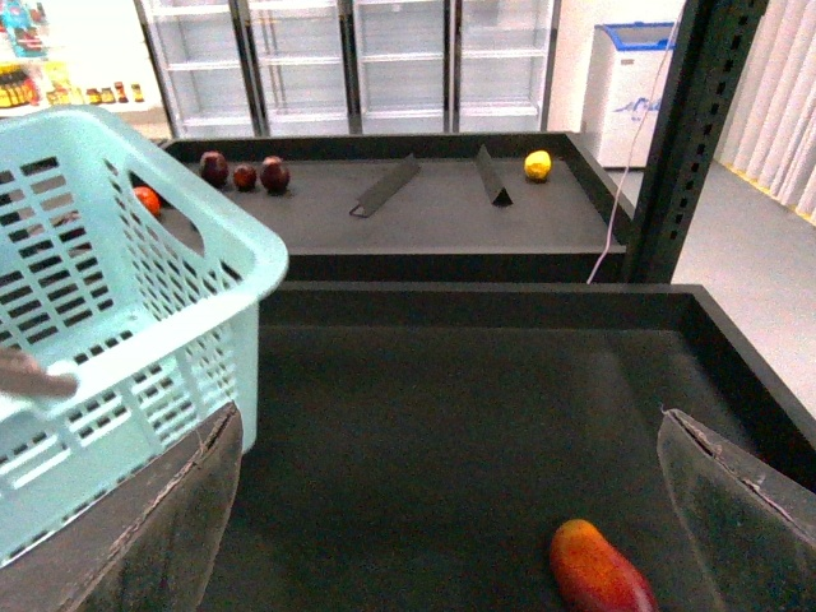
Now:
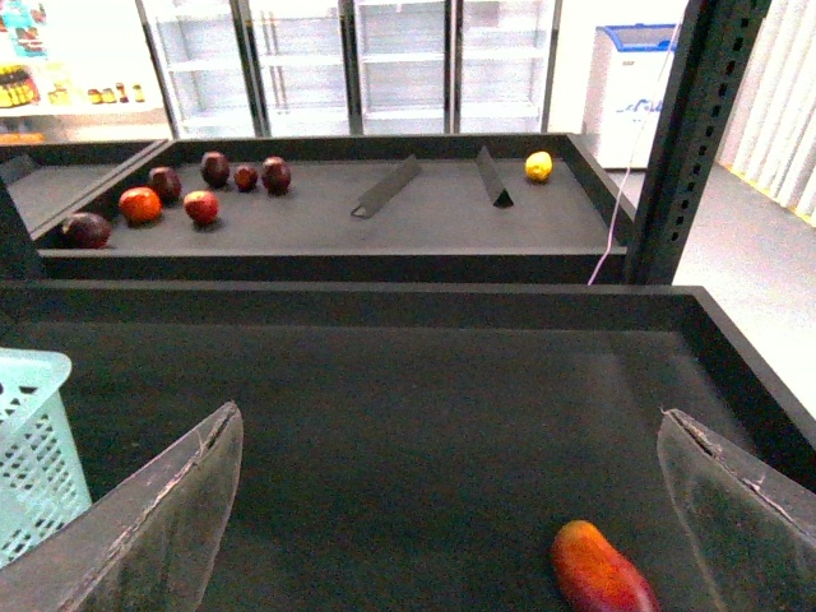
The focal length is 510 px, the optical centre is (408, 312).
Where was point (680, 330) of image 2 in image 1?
[679, 330]
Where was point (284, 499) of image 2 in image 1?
[283, 499]
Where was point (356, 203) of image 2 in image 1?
[355, 202]
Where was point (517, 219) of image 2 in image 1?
[516, 218]
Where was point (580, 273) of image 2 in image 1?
[579, 272]
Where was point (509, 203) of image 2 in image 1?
[508, 202]
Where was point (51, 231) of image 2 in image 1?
hidden
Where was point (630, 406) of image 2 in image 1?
[629, 405]
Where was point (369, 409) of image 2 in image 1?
[367, 409]
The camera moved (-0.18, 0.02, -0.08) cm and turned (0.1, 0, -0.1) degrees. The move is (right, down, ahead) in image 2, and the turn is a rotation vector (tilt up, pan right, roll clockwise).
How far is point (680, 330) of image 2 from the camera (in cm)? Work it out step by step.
In image 1: (679, 330)
Lens distortion: small
Corrected for the turn = (679, 330) rotated by (-0.1, 0, 0.1) degrees = (679, 331)
Parallax in x = 679 - 680 = -1 px, too small to triangulate
Estimated depth ~ 79.3 cm
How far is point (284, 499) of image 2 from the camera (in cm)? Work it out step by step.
In image 1: (283, 499)
Lens distortion: small
Corrected for the turn = (283, 499) rotated by (-0.1, 0, 0.1) degrees = (283, 500)
Parallax in x = 283 - 284 = -1 px, too small to triangulate
Estimated depth ~ 55.4 cm
